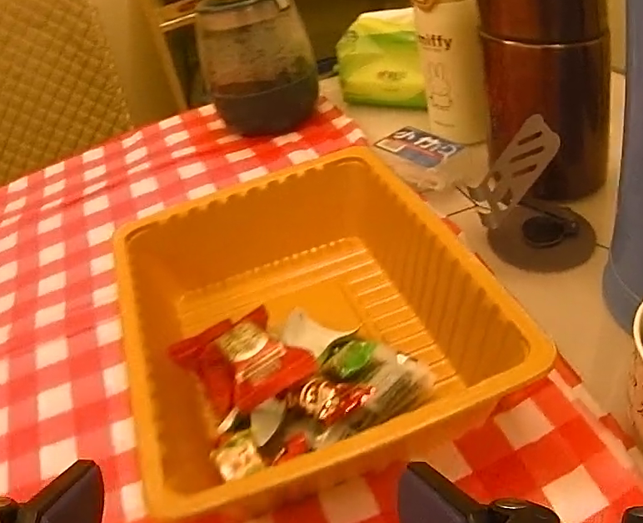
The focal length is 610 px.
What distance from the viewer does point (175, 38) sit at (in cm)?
113.9

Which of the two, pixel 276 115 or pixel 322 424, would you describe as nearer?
pixel 322 424

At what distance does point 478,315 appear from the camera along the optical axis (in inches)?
13.82

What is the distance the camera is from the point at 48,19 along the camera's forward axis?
1170mm

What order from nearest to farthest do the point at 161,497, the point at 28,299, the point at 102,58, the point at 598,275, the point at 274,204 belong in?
the point at 161,497, the point at 598,275, the point at 274,204, the point at 28,299, the point at 102,58

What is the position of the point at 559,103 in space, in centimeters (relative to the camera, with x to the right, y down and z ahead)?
(19.1, -12.7, 46.3)

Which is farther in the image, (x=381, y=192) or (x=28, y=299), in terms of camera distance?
(x=28, y=299)

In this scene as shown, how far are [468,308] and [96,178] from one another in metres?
0.51

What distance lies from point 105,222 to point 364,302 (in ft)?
1.01

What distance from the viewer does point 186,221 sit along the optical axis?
47.2 cm

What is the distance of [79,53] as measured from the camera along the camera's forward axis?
122.3 cm

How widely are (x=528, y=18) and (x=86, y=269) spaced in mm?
441

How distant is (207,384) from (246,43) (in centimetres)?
39.9

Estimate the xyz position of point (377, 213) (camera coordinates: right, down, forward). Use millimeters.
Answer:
(43, -36, 471)

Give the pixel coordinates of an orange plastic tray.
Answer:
(500, 311)

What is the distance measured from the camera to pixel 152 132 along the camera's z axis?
2.548ft

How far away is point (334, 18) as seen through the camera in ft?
4.76

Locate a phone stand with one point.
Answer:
(526,214)

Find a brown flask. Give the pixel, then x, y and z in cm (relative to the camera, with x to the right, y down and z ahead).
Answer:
(544, 71), at (17.6, -15.0, 45.2)

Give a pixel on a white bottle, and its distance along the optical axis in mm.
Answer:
(444,46), 551 mm

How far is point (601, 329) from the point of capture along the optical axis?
39.1 cm
